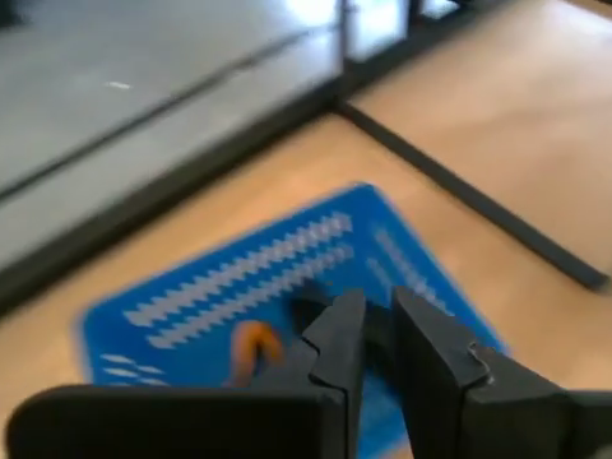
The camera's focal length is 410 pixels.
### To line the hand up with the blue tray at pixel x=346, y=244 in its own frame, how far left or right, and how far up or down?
left: 0.5 cm; down: 3.2 cm

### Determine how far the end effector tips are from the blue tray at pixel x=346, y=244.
13.0 cm

